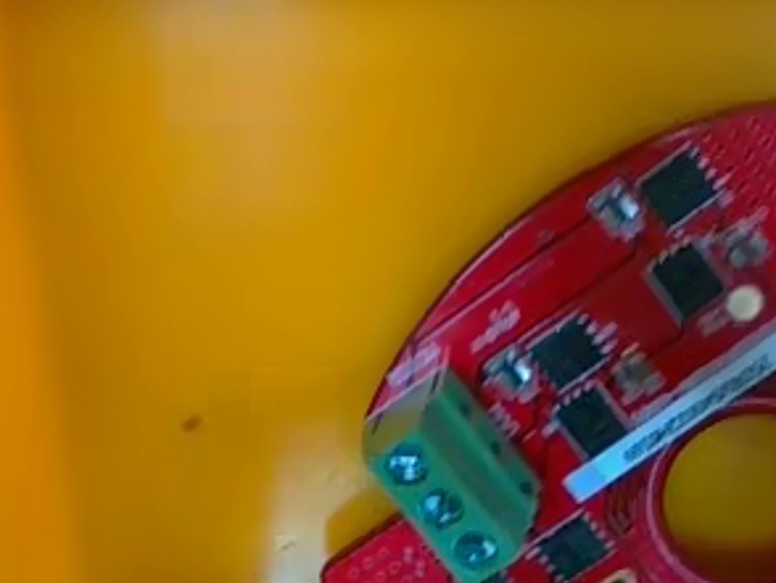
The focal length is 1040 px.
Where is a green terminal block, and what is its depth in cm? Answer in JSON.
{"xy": [476, 502], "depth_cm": 9.1}
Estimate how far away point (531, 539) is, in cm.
10.6
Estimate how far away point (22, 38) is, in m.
0.094
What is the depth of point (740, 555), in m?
0.109
